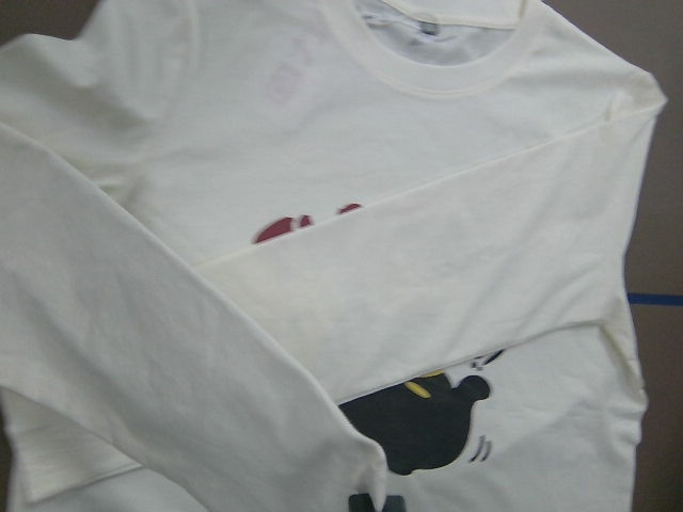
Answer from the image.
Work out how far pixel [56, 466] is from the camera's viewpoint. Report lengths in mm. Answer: About 321 millimeters
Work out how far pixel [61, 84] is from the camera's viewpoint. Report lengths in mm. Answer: About 329 millimeters
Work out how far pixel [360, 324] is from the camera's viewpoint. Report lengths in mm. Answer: About 376 millimeters
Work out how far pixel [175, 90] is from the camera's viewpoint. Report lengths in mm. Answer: About 346 millimeters
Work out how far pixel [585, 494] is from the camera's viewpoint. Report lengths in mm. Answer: About 425 millimeters
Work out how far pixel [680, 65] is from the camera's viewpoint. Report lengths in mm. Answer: About 465 millimeters
